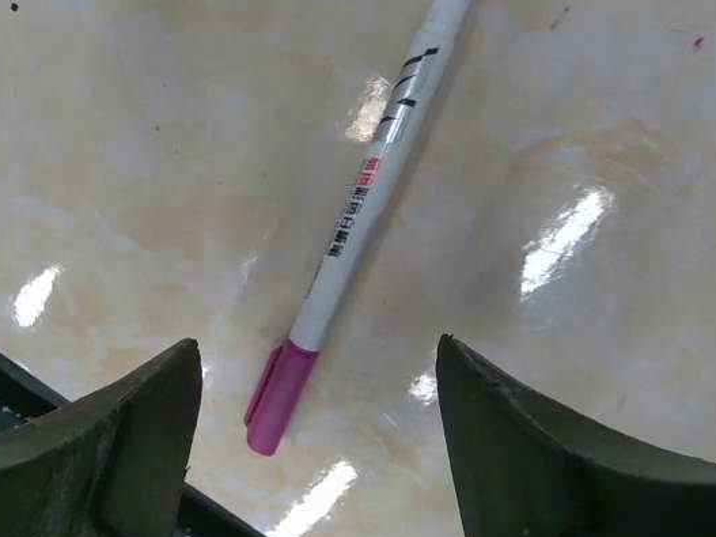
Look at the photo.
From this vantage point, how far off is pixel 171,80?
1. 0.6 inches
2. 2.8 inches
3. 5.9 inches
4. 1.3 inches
3
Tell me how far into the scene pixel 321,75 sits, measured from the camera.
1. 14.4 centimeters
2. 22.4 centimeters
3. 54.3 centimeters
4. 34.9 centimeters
1
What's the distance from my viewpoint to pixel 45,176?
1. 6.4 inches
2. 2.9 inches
1
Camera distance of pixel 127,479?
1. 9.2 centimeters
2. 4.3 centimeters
1
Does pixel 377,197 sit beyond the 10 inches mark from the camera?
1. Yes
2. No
2
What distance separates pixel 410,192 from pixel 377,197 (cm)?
1.0 centimeters.
